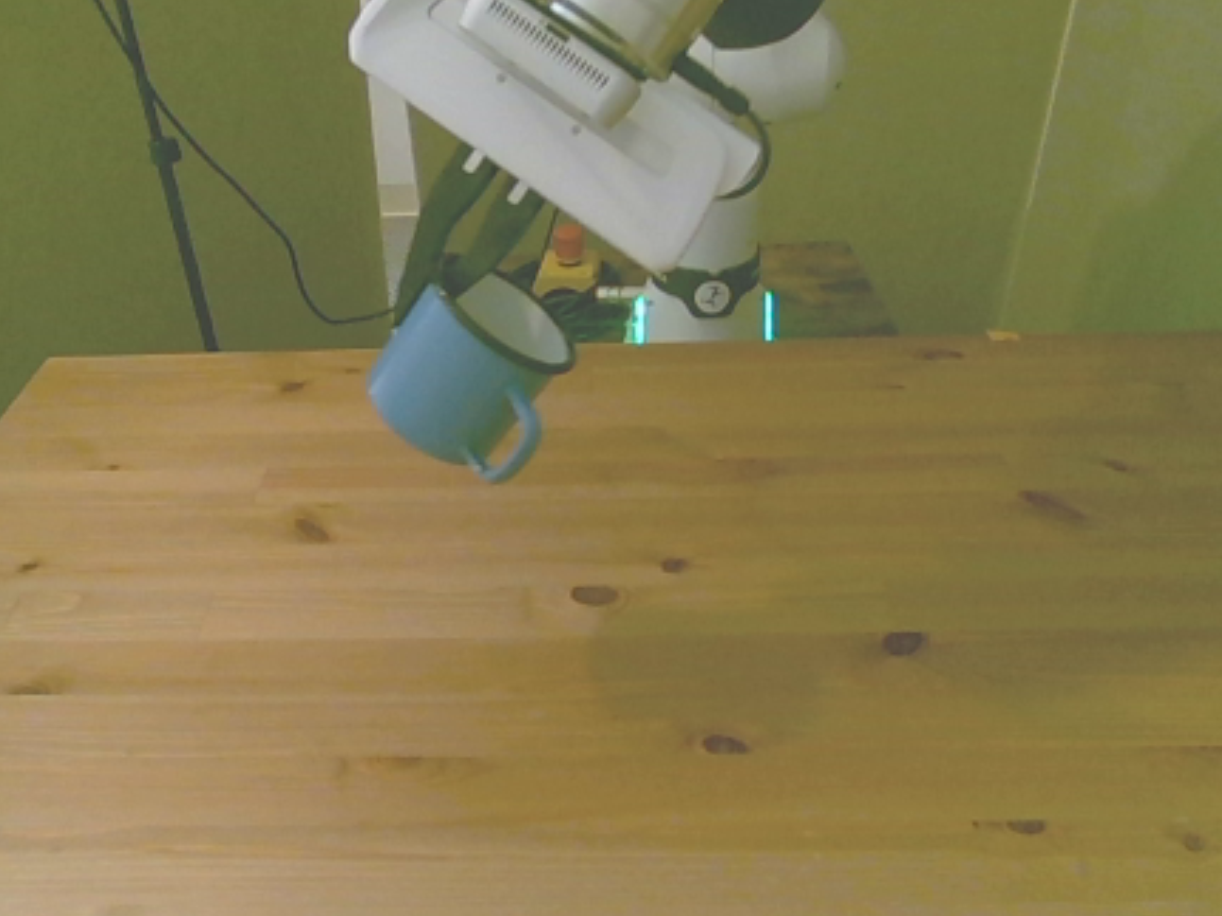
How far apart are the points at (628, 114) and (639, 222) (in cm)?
5.2
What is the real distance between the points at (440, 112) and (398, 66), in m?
0.031
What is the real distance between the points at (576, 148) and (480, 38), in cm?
7.3
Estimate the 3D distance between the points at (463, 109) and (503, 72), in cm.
2.6
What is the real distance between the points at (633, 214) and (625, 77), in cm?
6.5
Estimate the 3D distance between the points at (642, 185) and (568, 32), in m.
0.080
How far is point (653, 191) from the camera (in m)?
0.548
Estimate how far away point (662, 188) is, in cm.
54.7
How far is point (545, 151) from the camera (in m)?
0.552
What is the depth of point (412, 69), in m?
0.556
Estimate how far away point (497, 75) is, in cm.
55.1
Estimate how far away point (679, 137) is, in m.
0.543
